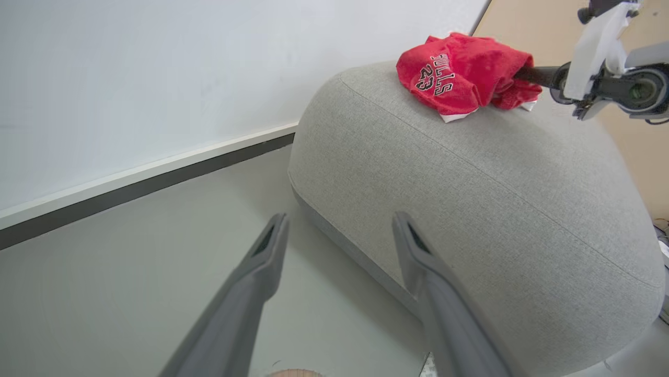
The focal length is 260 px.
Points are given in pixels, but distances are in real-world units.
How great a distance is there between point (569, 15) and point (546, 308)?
4.536 ft

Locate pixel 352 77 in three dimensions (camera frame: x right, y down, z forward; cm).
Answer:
(2.7, -19.0, 39.4)

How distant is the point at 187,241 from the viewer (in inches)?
18.72

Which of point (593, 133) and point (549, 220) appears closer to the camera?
point (549, 220)

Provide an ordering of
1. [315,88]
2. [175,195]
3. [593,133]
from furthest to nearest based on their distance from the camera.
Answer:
[315,88]
[175,195]
[593,133]

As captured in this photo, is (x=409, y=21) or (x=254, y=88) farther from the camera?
(x=409, y=21)

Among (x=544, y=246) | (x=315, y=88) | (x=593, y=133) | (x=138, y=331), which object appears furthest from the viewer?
(x=315, y=88)

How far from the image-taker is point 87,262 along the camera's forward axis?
0.395 meters

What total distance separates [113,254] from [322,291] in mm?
369

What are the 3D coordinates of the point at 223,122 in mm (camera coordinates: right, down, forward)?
(-247, -172, 560)

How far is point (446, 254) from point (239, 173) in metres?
0.516

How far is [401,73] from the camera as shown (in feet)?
1.245

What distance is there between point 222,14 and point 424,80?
14.02 inches

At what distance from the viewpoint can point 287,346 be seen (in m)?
0.404

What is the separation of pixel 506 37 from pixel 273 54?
1237 millimetres

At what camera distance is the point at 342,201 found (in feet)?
1.387

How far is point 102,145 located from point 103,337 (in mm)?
296

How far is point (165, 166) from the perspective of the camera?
501 mm

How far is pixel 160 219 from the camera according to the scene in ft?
1.606

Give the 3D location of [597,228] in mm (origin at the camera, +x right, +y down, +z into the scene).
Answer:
(299, 33, 275)

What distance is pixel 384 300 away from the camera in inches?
20.14

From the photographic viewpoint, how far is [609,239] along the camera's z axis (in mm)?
270

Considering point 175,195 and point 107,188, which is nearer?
point 107,188
